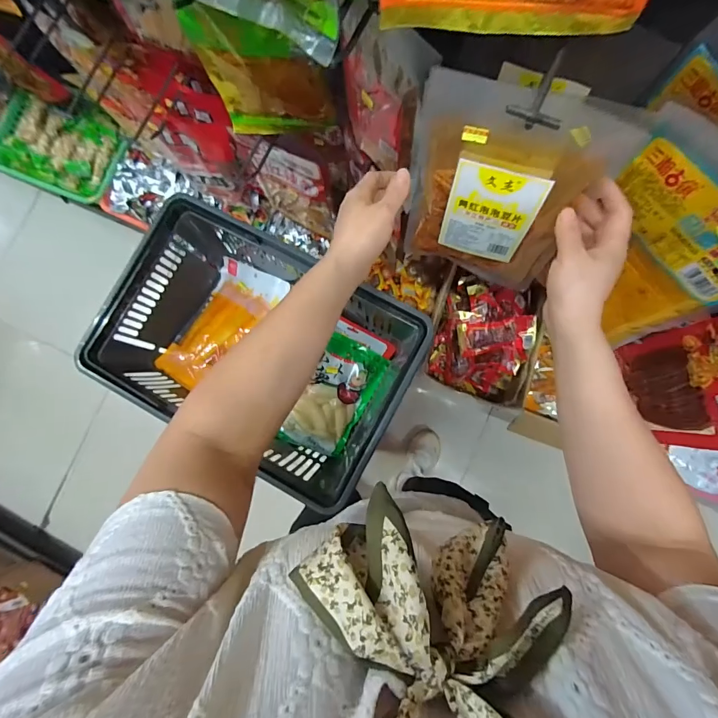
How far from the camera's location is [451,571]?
191mm

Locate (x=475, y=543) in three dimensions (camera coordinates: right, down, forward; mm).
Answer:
(63, 100, 208)

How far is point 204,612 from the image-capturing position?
0.18 metres

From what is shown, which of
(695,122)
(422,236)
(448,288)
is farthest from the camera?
(448,288)

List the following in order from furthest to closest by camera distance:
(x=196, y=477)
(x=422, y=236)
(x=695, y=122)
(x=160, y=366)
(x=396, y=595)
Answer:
1. (x=160, y=366)
2. (x=422, y=236)
3. (x=695, y=122)
4. (x=196, y=477)
5. (x=396, y=595)

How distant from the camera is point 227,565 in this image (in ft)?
0.73

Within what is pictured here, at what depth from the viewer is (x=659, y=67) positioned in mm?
336

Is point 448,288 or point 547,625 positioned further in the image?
point 448,288

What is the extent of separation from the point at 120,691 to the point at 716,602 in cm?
31.9

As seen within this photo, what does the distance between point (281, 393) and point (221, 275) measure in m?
0.54

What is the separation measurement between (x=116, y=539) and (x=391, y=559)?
0.15 m

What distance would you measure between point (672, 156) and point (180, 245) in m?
0.66

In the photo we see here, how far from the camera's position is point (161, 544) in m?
0.20

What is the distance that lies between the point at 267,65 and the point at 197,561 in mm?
566

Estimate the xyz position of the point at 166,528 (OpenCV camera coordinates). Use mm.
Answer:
(-106, 93, 212)

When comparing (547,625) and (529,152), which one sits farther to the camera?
(529,152)

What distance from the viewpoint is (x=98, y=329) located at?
0.59m

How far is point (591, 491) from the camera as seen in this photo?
330 millimetres

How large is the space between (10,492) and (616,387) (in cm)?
201.7

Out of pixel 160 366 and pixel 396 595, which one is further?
pixel 160 366

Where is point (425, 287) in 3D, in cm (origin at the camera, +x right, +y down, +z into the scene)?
(18.2, -19.4, 104.9)

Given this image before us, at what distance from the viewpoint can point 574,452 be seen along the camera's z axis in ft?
1.12

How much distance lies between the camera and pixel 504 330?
924 mm
